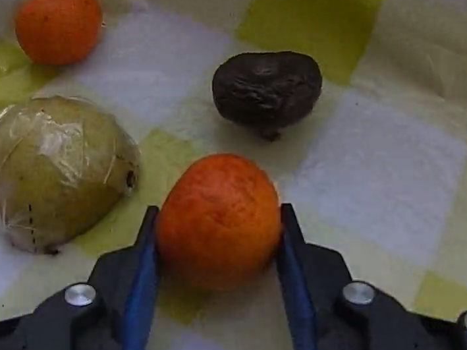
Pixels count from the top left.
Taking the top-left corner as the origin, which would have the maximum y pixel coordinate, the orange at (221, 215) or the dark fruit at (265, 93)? The orange
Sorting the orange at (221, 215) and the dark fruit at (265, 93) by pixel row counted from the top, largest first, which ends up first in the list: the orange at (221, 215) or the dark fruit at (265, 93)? The orange
